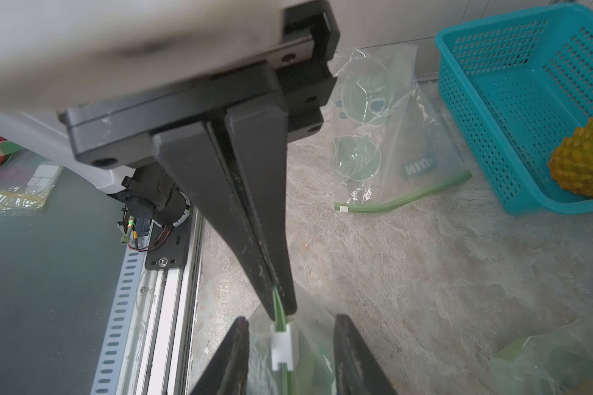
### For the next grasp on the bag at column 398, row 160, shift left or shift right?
From what I can see, right.

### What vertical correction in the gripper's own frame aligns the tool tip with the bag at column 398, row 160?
It's 9.4 cm down.

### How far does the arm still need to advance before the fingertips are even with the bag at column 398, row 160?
38.4 cm more.

